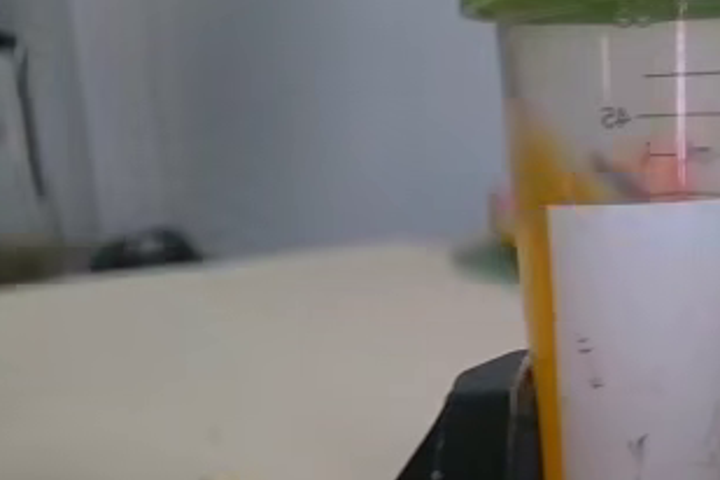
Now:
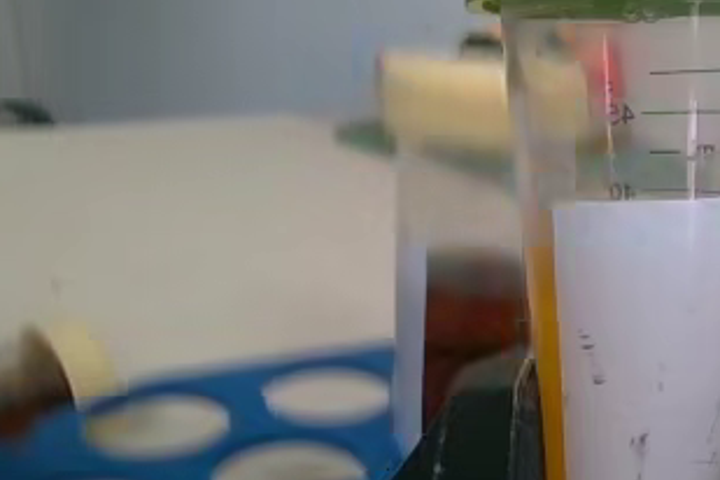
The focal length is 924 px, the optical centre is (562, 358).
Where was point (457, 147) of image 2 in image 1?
hidden
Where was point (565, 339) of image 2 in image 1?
moved
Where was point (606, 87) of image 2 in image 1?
moved
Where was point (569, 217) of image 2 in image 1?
moved
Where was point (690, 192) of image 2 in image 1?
moved
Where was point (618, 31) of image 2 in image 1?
moved
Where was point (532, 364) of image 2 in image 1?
on the gripper
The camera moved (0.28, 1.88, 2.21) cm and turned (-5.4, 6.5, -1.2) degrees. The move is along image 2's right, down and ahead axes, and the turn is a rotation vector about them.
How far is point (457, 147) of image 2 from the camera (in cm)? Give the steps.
In image 1: hidden, so can't triangulate
Depth ≈ 15.4 cm
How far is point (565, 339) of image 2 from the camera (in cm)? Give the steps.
In image 1: it moved, so can't triangulate
Depth ≈ 8.7 cm
